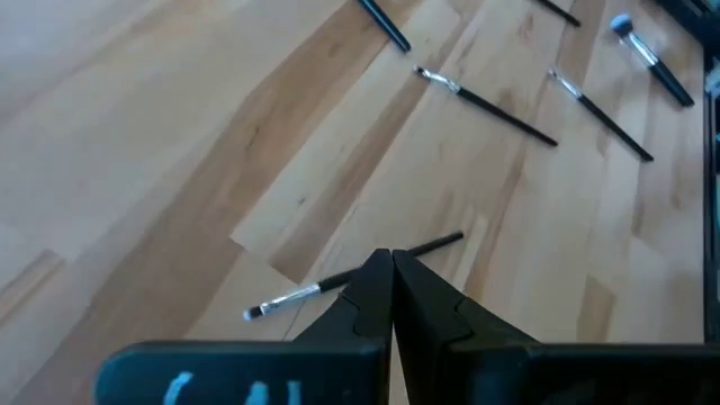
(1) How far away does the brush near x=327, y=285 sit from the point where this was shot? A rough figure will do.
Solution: 19 cm.
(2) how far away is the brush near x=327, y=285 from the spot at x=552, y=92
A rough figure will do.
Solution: 28 cm.
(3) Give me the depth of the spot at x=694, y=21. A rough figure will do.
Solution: 53 cm.
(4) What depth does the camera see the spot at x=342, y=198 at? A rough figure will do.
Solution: 22 cm.
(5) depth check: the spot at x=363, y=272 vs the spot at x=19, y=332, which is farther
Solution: The spot at x=19, y=332.
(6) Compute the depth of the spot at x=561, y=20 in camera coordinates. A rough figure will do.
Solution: 39 cm.
